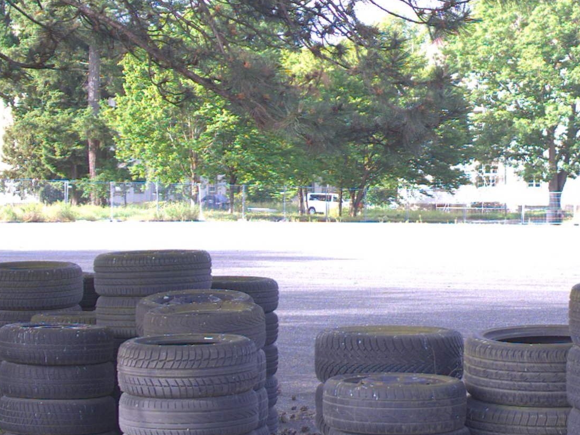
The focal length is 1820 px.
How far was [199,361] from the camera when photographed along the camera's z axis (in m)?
7.88

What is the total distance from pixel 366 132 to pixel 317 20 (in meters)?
0.72

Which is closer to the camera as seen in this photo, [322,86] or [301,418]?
[322,86]

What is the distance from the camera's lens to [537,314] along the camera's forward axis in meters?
21.5

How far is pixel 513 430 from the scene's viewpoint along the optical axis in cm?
712

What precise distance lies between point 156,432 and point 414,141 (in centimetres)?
318

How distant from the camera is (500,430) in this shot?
7.14 metres

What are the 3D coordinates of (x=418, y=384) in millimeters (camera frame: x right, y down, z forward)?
(529, 678, 7453)

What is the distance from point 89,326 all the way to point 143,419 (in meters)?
2.44

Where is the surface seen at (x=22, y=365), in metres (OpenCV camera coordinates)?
(-1.60, 0.87, 10.94)

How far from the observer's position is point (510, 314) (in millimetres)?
21272

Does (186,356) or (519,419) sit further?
(186,356)

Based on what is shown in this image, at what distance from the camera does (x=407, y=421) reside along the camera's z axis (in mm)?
6886

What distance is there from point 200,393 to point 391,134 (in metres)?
3.03

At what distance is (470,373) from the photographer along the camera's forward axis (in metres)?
7.57

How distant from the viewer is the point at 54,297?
1096cm

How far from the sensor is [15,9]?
10794 mm

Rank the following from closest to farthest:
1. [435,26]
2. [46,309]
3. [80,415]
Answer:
1. [80,415]
2. [435,26]
3. [46,309]

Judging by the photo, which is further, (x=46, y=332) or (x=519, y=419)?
(x=46, y=332)

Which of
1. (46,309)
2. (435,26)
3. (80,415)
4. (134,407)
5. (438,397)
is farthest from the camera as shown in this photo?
(46,309)

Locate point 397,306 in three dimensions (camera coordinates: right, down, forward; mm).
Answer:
(1350, 1106, 22869)

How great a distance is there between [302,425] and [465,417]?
4.49 metres

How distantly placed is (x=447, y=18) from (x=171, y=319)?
2207 millimetres
